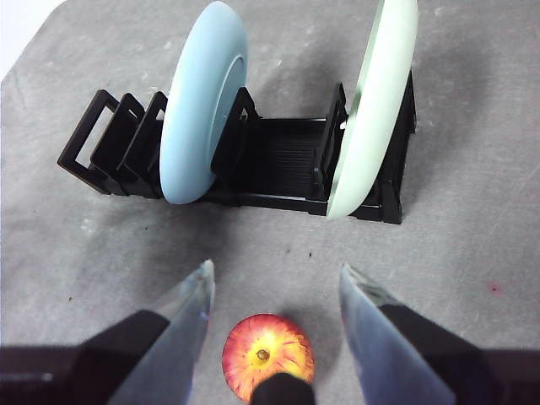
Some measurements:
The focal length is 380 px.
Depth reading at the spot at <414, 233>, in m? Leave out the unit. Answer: 0.35
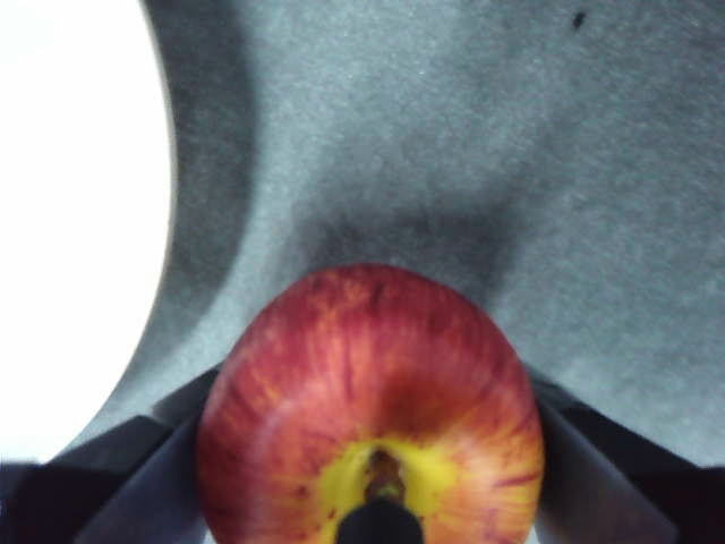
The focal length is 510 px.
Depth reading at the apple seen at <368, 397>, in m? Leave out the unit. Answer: 0.08
